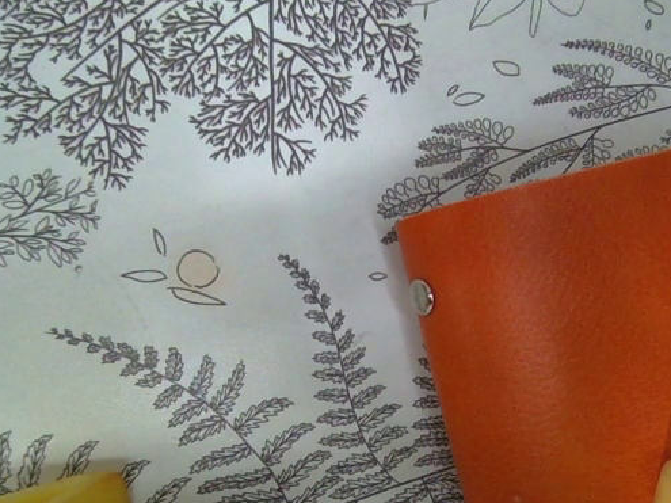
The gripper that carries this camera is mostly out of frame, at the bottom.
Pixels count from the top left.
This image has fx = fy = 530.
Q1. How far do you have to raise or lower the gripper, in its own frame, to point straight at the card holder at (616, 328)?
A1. 29 millimeters up.

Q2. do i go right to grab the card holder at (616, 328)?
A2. Yep.

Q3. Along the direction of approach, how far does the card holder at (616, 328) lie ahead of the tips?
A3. 7 millimeters.

